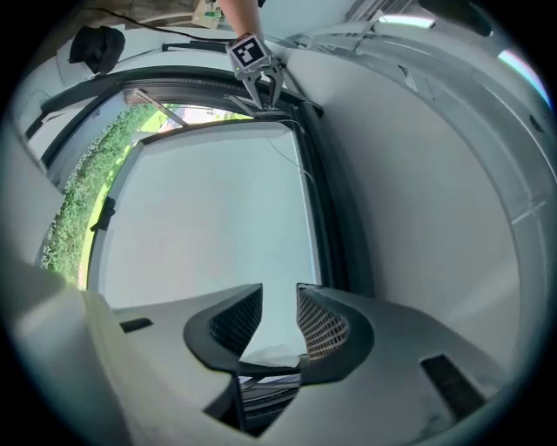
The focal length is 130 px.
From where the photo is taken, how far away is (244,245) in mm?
323

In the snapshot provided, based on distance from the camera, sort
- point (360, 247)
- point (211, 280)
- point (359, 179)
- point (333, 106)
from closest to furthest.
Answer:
point (360, 247) < point (211, 280) < point (359, 179) < point (333, 106)

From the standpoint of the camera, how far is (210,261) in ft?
0.974

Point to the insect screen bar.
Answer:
(156,77)

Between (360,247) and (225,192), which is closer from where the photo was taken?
(360,247)

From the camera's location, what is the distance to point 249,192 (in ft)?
1.247

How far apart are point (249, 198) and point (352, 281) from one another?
1.071 feet

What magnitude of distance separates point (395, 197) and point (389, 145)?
13.3 centimetres

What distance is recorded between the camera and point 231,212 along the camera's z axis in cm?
35.2

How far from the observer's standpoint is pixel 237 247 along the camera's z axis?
31.8 cm

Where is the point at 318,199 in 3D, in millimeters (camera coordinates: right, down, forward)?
(81, -43, 259)

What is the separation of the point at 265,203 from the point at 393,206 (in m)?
0.327

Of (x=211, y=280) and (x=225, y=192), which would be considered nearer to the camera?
(x=211, y=280)

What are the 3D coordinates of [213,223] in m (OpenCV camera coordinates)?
(-0.177, 0.009, 0.334)

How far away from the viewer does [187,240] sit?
309 millimetres

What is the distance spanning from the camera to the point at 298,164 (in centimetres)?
44.0

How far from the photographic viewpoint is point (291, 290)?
29.2 centimetres

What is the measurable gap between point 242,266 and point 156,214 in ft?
1.060
